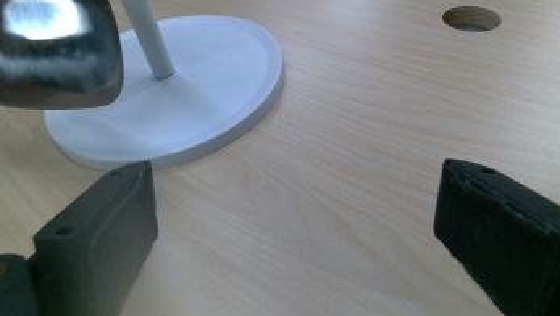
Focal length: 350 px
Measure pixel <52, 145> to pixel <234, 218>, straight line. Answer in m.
They're about 0.171 metres apart.
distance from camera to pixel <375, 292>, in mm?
The depth is 173 millimetres.
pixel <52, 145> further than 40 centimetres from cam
no
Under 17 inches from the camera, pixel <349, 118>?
yes
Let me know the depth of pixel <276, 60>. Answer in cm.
Around 29.5 centimetres.
